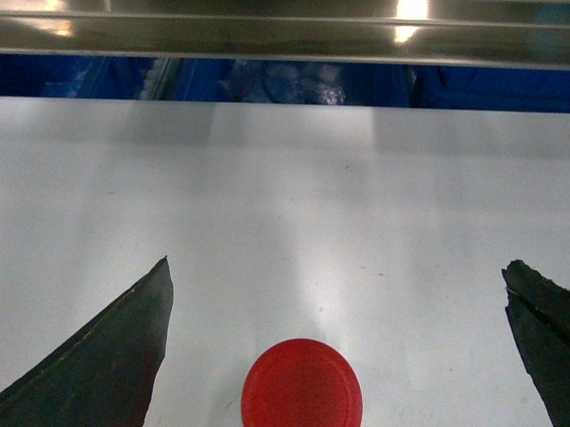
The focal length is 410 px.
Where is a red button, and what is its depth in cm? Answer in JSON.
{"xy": [302, 384], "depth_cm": 12.7}
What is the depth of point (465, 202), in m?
0.242
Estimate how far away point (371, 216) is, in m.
0.238
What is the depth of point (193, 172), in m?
0.252
